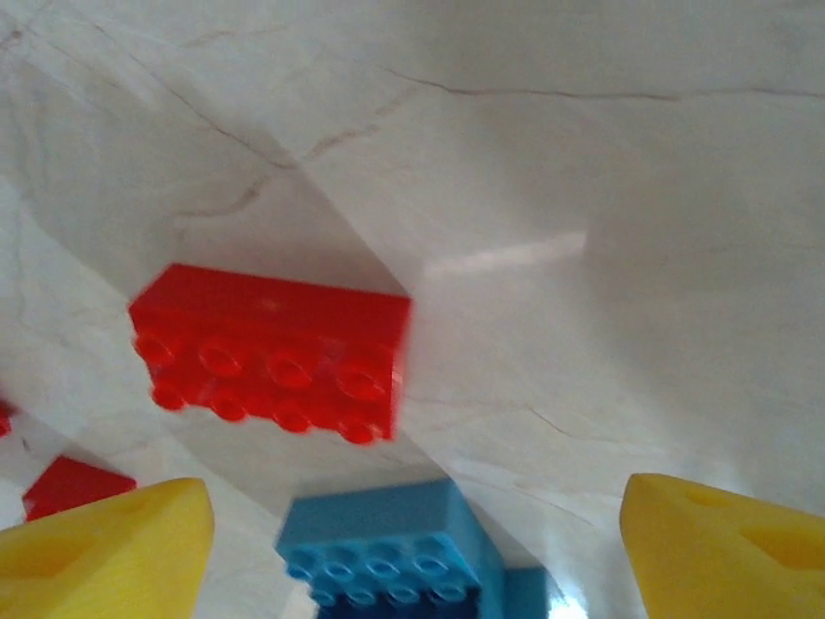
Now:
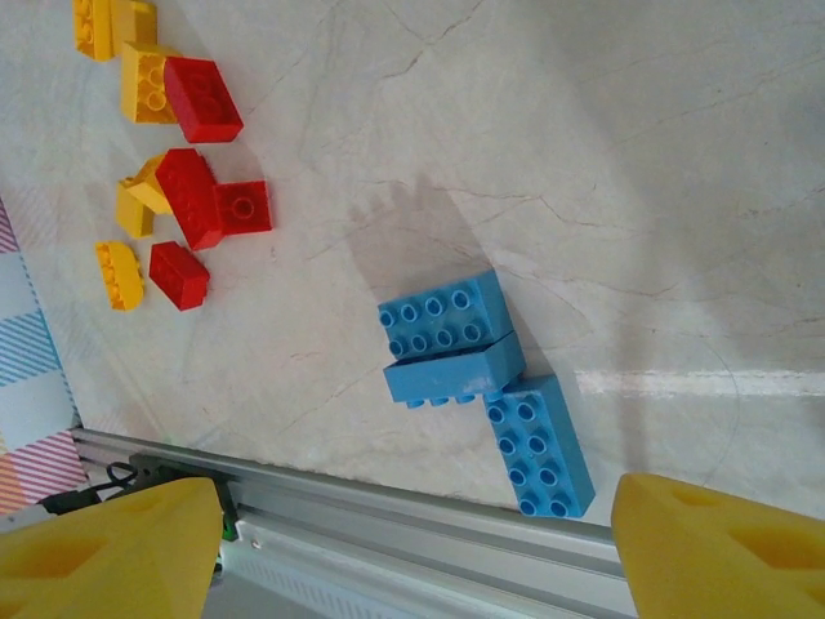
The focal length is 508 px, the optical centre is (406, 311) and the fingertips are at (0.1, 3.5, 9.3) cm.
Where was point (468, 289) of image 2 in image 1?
[436, 546]
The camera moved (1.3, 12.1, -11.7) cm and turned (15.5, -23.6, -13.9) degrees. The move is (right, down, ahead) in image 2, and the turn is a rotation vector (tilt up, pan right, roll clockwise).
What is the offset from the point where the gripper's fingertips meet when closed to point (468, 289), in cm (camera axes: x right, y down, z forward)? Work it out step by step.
In image 1: (436, 546)
Lens distortion: small
With the camera's turn undone = (436, 546) rotated by (-15.5, 23.6, 13.9) degrees = (593, 812)
Shift in y = 812 - 289 = 523 px
Pixels from centre = 812 - 311 = 501 px
Depth = (focal length * move down - pixels from centre * move ahead) / shift = (508 * 12.1 - 501 * (-11.7)) / 523 = (6146.8 - (-5861.7)) / 523 = 12008.5 / 523 = 23.0 cm
Right of the camera = (x - centre x) * depth / focal length = (468 - 406) * 23.0 / 508 = 2.8 cm
Down from the camera = (y - centre y) * depth / focal length = (289 - 311) * 23.0 / 508 = -1.0 cm
Offset = (right, down, depth) - fingertips = (2.8, -1.0, 23.0) - (0.1, 3.5, 9.3) = (2.7, -4.5, 13.7) cm
Between the fingers? no
